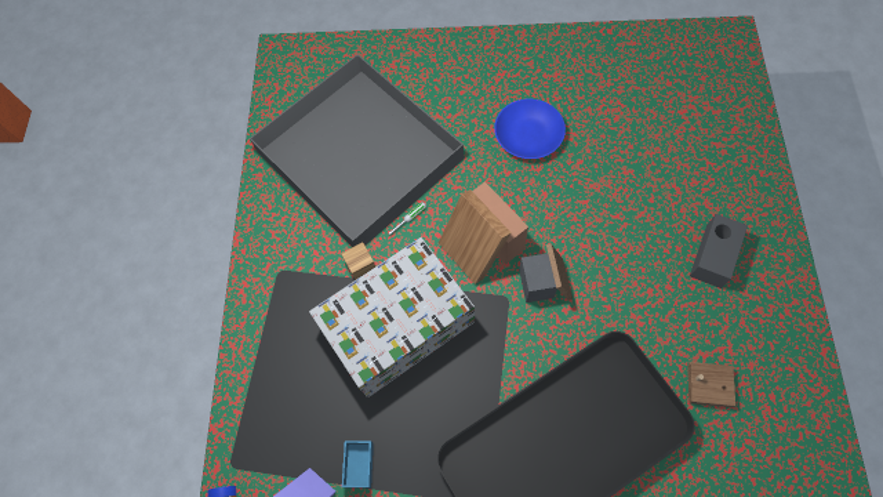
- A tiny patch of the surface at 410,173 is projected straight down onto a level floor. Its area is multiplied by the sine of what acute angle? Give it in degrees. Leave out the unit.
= 90
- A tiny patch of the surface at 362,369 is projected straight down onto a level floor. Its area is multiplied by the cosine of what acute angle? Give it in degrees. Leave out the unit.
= 0
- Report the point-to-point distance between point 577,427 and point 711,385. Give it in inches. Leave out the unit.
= 9.3
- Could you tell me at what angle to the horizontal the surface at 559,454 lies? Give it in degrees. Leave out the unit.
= 0
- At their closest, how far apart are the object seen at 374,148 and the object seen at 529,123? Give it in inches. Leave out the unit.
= 2.8
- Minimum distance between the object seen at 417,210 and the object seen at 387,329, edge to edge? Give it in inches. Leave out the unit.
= 3.0
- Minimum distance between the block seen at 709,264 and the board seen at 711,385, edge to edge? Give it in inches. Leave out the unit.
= 5.7
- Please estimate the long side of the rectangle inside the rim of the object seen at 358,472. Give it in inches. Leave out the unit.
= 2.6
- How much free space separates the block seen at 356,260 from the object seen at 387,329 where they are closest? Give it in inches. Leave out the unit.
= 1.3
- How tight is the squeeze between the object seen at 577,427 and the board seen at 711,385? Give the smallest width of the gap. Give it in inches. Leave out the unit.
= 0.8
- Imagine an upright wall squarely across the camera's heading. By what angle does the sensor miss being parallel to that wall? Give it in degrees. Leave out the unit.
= 67
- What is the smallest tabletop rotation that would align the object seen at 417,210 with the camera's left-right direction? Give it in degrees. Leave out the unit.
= 43
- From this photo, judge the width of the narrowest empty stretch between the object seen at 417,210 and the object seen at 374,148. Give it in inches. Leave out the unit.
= 0.5
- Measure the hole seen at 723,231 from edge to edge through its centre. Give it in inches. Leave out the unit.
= 1.1
